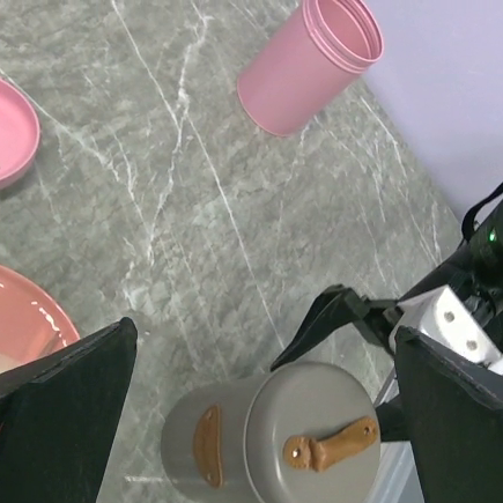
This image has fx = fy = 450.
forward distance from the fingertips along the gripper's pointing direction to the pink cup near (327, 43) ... 16.2 in
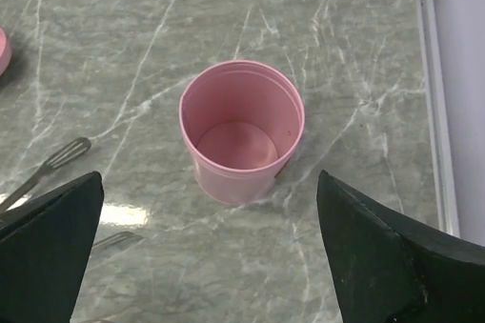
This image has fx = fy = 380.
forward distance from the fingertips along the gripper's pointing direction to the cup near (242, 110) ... 8.7 in
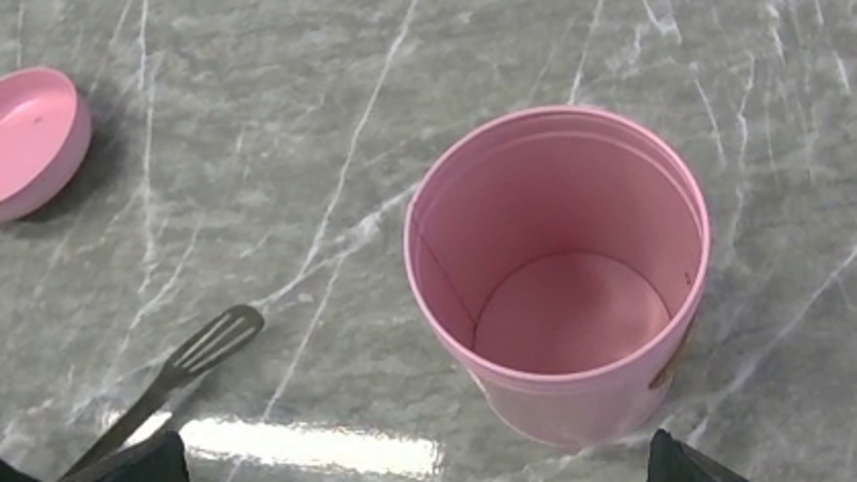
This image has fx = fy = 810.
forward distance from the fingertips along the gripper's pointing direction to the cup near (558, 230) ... 8.9 in
